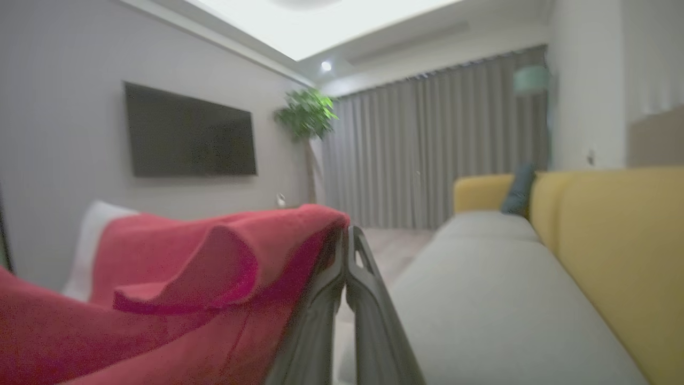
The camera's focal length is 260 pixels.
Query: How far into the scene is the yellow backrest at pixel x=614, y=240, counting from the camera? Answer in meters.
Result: 0.633 meters
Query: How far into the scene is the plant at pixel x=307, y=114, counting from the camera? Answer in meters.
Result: 3.483 meters
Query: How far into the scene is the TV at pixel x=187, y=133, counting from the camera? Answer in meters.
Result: 2.414 meters
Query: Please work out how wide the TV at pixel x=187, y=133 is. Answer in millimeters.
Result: 760 millimeters
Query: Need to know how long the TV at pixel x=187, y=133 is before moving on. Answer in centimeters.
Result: 120.9 centimeters
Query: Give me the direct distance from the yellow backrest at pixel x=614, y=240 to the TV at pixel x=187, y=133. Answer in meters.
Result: 2.883 meters
